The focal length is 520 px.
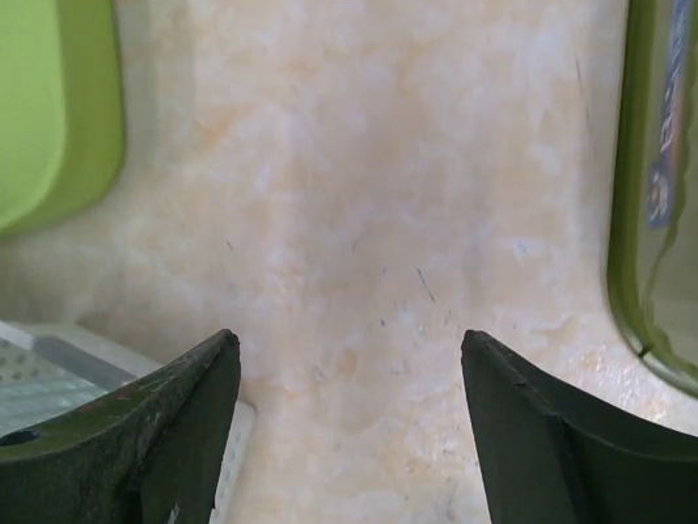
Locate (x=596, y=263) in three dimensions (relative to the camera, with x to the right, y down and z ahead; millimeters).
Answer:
(150, 1, 304)

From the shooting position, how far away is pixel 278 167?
1.245ft

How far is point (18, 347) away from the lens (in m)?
0.379

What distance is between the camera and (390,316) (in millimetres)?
347

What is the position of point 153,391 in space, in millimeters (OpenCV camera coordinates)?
(-37, 24, 97)

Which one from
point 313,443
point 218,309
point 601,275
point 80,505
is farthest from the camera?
point 218,309

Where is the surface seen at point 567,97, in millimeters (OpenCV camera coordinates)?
(135, -101, 312)

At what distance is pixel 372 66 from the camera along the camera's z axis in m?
0.356

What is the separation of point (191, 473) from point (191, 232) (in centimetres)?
32.0

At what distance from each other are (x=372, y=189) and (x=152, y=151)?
0.190 meters

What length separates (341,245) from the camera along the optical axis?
0.361m

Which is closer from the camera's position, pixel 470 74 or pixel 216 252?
pixel 470 74

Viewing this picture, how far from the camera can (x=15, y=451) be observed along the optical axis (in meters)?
0.066

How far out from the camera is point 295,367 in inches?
14.61

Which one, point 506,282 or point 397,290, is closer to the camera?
point 506,282

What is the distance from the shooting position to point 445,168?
337mm

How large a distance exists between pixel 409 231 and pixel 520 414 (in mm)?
254

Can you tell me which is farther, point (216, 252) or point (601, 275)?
point (216, 252)

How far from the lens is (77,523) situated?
63 mm

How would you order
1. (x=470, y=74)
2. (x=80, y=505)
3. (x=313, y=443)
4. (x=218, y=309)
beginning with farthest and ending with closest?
1. (x=218, y=309)
2. (x=313, y=443)
3. (x=470, y=74)
4. (x=80, y=505)

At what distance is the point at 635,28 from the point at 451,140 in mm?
125

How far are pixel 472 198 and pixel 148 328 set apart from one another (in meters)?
0.272
